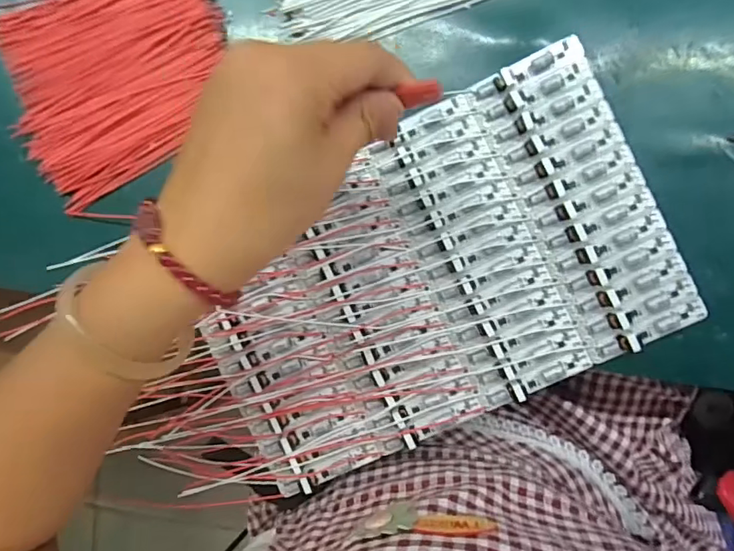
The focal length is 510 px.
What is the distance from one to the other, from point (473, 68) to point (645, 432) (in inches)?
12.39

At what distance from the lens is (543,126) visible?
1.052ft

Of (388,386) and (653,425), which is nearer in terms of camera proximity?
(388,386)

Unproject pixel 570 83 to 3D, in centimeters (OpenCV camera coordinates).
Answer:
(12.7, -12.0, 31.8)

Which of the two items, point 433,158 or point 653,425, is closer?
point 433,158

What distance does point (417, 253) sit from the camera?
0.331 meters

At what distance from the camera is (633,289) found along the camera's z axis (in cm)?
32.2

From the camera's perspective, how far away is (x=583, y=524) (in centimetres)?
28.9

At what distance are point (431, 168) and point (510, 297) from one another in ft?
0.318

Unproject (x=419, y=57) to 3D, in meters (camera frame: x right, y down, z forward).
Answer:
(0.034, -0.140, 0.326)

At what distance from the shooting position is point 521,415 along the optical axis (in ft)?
1.425

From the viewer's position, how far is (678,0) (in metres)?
0.311

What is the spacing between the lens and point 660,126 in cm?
31.7

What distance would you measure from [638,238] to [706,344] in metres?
0.080

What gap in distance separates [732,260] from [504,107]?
169 millimetres

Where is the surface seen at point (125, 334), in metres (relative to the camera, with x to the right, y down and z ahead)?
(-0.099, 0.024, 0.207)

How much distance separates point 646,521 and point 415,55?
0.395m

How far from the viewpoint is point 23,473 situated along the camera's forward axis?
0.226 metres

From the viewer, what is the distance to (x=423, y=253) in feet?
1.084

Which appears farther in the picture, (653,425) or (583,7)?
(653,425)

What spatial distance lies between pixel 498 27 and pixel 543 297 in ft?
0.568
